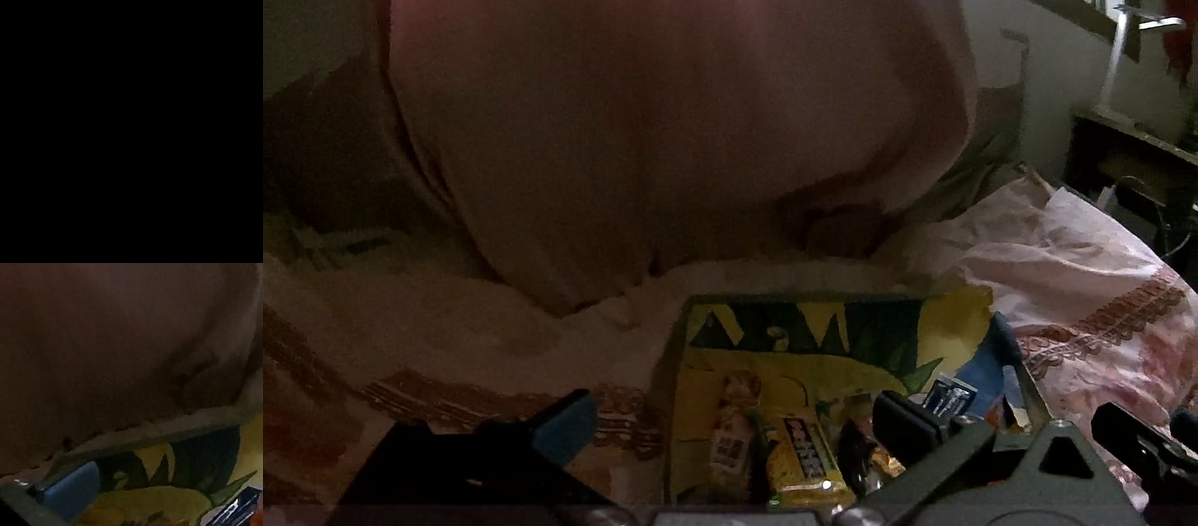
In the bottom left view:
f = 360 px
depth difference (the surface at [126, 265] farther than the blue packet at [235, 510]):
25 centimetres.
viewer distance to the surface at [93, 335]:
66 centimetres.
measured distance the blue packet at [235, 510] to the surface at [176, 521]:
6 centimetres.
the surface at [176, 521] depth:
37 centimetres.
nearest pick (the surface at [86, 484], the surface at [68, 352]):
The surface at [86, 484].
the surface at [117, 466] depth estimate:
51 centimetres.
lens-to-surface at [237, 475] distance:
41 centimetres.
